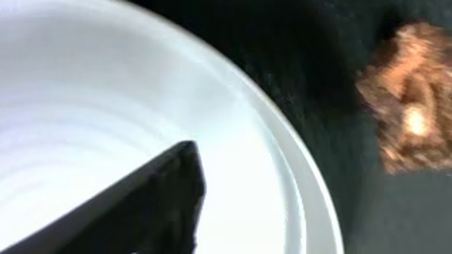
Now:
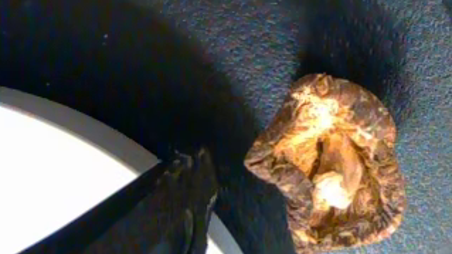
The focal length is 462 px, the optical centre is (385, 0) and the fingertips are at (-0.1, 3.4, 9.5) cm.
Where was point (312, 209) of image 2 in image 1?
[402, 131]
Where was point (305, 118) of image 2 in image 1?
[403, 54]
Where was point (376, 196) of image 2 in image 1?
[443, 130]
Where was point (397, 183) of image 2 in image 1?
out of view
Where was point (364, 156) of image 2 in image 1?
[440, 95]
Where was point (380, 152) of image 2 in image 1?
out of view
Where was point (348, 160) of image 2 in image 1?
[427, 95]
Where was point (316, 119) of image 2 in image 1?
[410, 57]
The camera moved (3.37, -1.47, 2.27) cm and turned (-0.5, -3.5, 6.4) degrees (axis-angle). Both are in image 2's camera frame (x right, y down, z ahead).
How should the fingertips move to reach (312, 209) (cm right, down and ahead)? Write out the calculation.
Same point in image 1: (402, 131)
Lens distortion: small
Without the rotation = (402, 131) rotated by (0.5, 3.5, -6.4) degrees = (445, 123)
Shift in x = 445 − 312 = 133 px
Pixels from centre = 445 − 385 = 60 px
Depth = (focal length × move right − pixels from centre × move ahead) ÷ shift = (462 × 3.37 − 60 × 2.27) ÷ 133 = (1556.94 − 136.2) ÷ 133 = 1420.74 ÷ 133 = 10.7 cm
Right of the camera = (x − centre x) × depth ÷ focal length = (312 − 385) × 10.7 ÷ 462 = -1.7 cm
Down from the camera = (y − centre y) × depth ÷ focal length = (209 − 0) × 10.7 ÷ 462 = 4.8 cm
From the fingertips = (right, down, depth) − fingertips = (-1.7, 4.8, 10.7) − (-0.1, 3.4, 9.5) = (-1.6, 1.4, 1.2) cm
Would the fingertips close on that exact spot? no
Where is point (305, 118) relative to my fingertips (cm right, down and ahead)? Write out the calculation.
Same point in image 1: (403, 54)
Lens distortion: small
Without the rotation = (403, 54) rotated by (0.5, 3.5, -6.4) degrees = (437, 46)
Shift in x = 437 − 305 = 132 px
Pixels from centre = 437 − 385 = 52 px
Depth = (focal length × move right − pixels from centre × move ahead) ÷ shift = (462 × 3.37 − 52 × 2.27) ÷ 132 = (1556.94 − 118.04) ÷ 132 = 1438.9 ÷ 132 = 10.9 cm
Right of the camera = (x − centre x) × depth ÷ focal length = (305 − 385) × 10.9 ÷ 462 = -1.9 cm
Down from the camera = (y − centre y) × depth ÷ focal length = (118 − 0) × 10.9 ÷ 462 = 2.8 cm
From the fingertips = (right, down, depth) − fingertips = (-1.9, 2.8, 10.9) − (-0.1, 3.4, 9.5) = (-1.8, -0.6, 1.4) cm
Would the fingertips close on that exact spot? maybe
